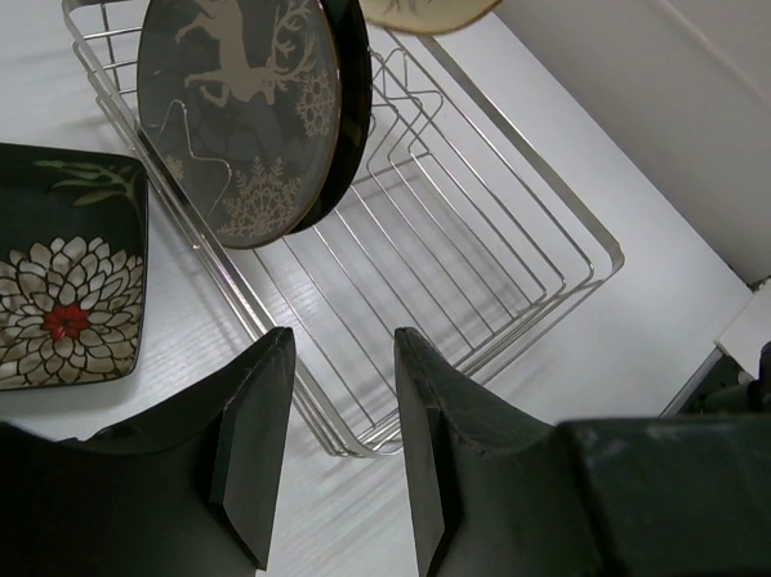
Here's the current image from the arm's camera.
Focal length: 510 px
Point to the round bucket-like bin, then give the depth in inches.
The camera can't see the round bucket-like bin from here.
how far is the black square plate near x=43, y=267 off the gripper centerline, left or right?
left: 9 inches
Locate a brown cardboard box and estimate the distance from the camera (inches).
I don't see the brown cardboard box anywhere in the frame.
